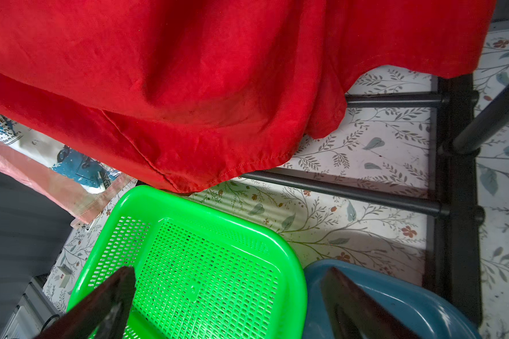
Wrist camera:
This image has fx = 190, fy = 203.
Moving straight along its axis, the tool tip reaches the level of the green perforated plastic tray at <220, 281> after 6.2 in.
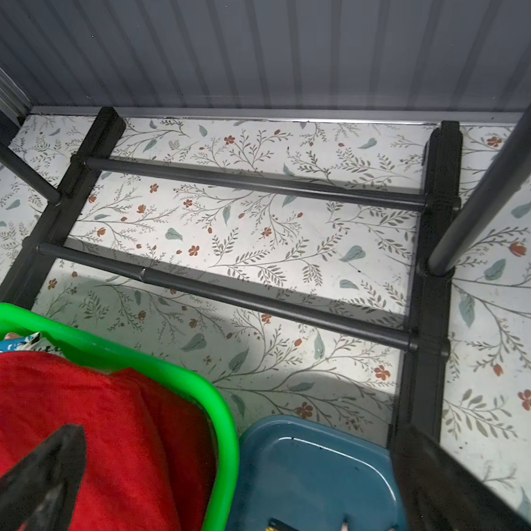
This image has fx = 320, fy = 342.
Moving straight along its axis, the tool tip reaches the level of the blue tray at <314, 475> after 5.1 in.
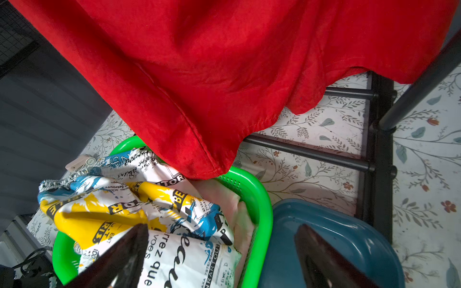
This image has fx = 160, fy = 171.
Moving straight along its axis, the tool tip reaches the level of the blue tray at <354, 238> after 3.9 in.
